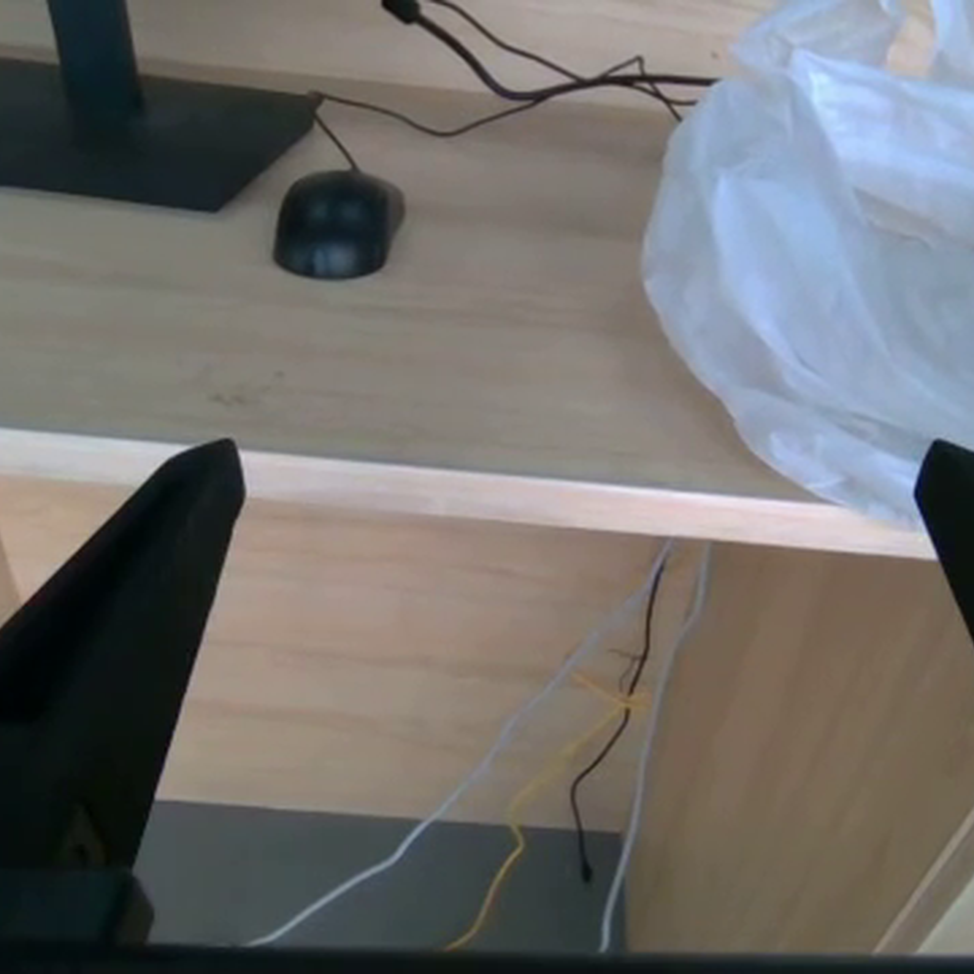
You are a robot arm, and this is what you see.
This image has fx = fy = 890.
### Distance of the black mouse from the lens? In metres, please. Format: JSON
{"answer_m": 0.398}

### How much is the width of the black mouse? In metres, please. Format: JSON
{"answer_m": 0.056}

### Distance of the bag from the lens? In metres, please. Format: JSON
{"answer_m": 0.251}

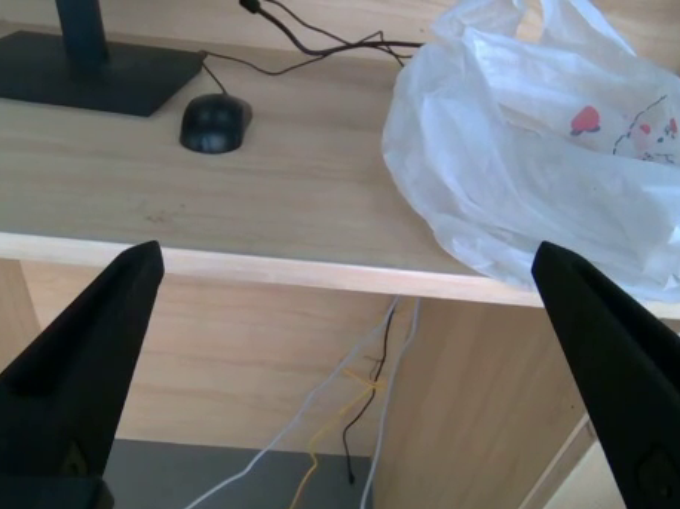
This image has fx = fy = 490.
### Distance of the bag from the lens? In metres, please. Format: JSON
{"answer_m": 0.250}

### Distance of the black mouse from the lens? In metres, please. Format: JSON
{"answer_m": 0.401}

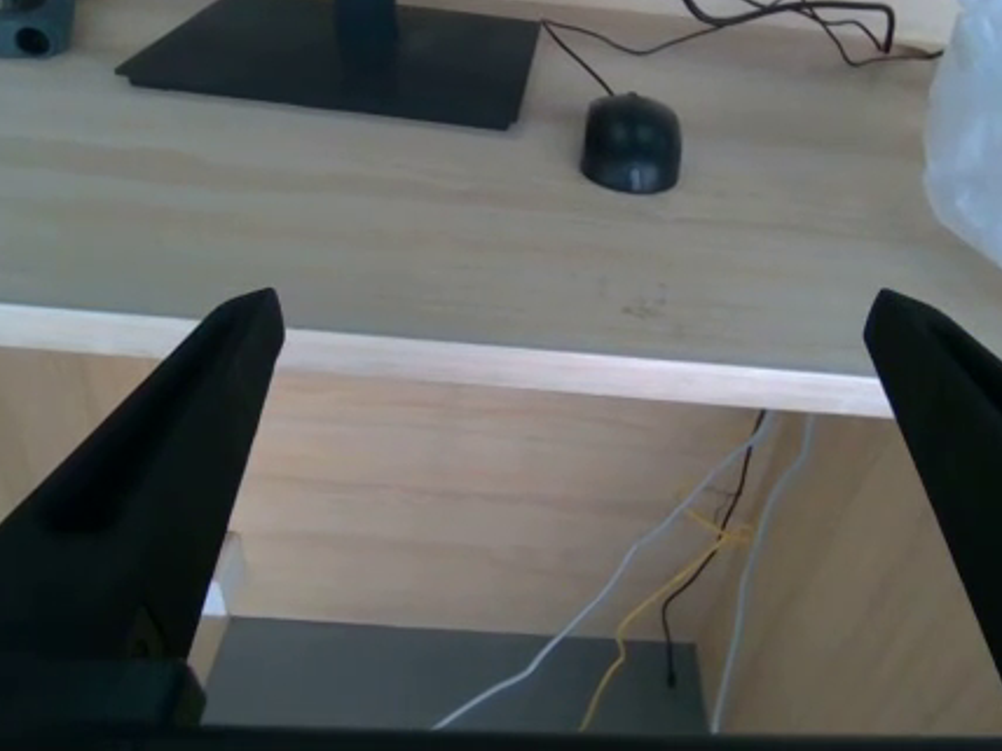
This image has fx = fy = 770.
### Distance of the black mouse from the lens? In metres, please. Format: JSON
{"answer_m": 0.390}

